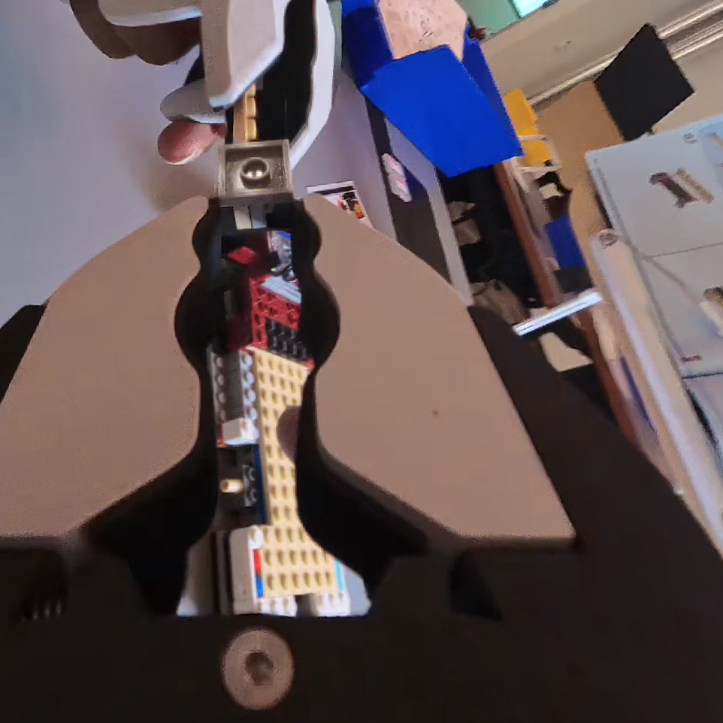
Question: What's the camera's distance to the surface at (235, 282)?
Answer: 278 mm.

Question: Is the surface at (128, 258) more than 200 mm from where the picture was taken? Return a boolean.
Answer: False

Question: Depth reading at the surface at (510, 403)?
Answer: 85 mm.

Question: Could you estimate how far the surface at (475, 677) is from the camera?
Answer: 57 mm.

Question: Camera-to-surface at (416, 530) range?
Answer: 71 mm.

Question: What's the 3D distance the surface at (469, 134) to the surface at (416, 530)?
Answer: 739 mm.

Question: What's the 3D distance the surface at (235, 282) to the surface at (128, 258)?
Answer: 181 mm.

